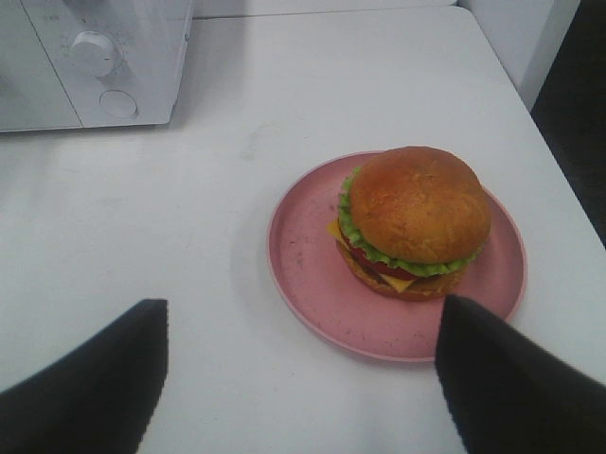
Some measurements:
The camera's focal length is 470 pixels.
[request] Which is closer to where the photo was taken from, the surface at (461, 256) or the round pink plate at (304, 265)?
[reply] surface at (461, 256)
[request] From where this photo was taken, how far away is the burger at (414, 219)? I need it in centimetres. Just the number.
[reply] 32.5
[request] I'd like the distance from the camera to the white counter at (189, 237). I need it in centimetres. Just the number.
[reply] 43.7
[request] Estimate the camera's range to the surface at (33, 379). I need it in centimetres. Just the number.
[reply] 8.0
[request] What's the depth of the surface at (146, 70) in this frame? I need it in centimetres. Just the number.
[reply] 46.0
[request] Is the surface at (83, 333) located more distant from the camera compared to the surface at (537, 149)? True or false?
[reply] False
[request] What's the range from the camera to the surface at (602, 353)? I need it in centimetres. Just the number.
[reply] 35.9
